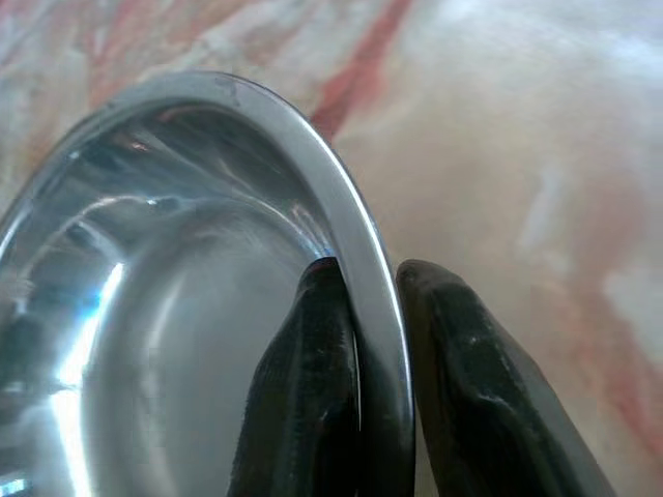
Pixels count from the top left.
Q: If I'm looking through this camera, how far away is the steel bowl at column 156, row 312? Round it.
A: 0.16 meters
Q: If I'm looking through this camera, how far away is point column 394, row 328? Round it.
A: 0.07 meters
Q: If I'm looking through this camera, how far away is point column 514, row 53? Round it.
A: 0.13 meters
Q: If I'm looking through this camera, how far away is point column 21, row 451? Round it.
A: 0.15 meters
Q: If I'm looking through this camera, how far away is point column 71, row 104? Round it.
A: 0.28 meters
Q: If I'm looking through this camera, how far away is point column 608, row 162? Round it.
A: 0.10 meters
